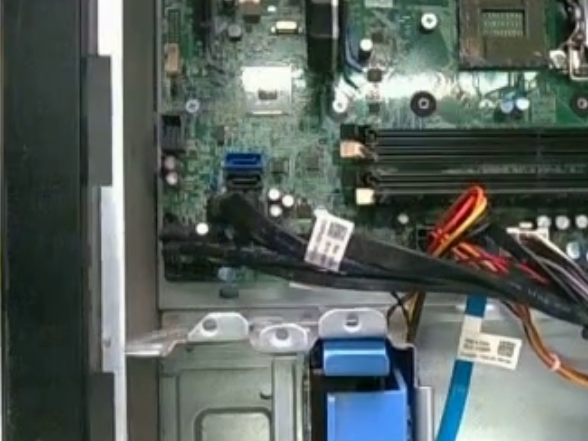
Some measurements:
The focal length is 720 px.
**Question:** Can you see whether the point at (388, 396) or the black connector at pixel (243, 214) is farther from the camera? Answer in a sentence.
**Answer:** Out of the point at (388, 396) and the black connector at pixel (243, 214), the one further from the camera is the black connector at pixel (243, 214).

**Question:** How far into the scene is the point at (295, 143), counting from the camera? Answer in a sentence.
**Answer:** In this image, the depth of the point at (295, 143) is roughly 331 mm.

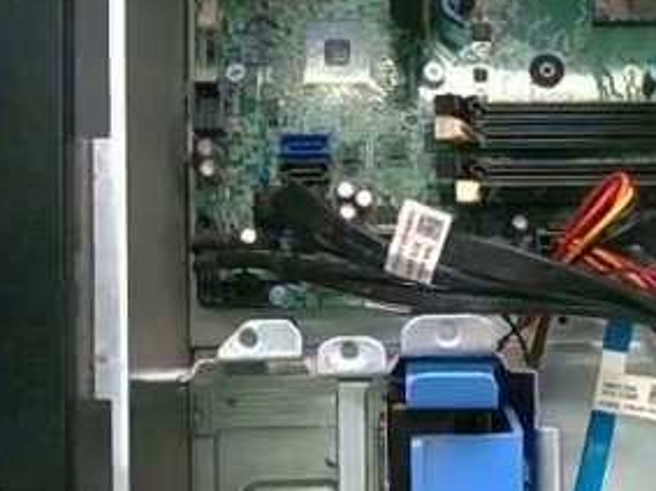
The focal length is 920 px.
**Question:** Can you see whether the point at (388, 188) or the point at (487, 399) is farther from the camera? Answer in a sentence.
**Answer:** Out of the point at (388, 188) and the point at (487, 399), the one further from the camera is the point at (388, 188).

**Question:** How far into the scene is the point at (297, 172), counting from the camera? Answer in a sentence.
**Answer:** In this image, the depth of the point at (297, 172) is roughly 310 mm.

